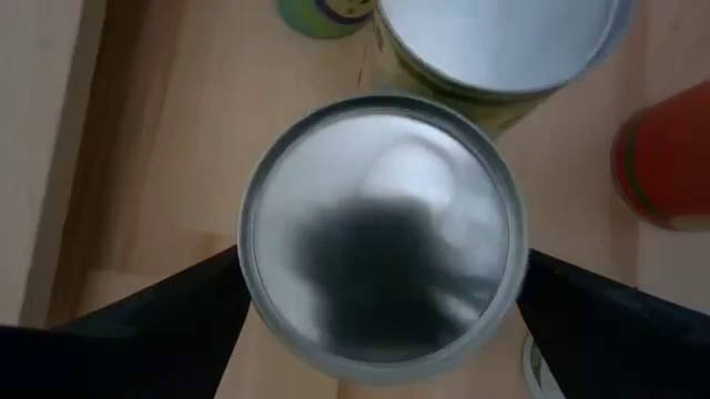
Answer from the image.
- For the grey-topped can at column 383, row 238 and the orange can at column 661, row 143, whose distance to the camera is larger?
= orange can
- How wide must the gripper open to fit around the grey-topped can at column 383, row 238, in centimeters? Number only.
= 6.7
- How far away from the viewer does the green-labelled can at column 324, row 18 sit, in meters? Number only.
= 0.177
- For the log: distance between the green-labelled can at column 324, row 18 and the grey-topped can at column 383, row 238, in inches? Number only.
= 5.5
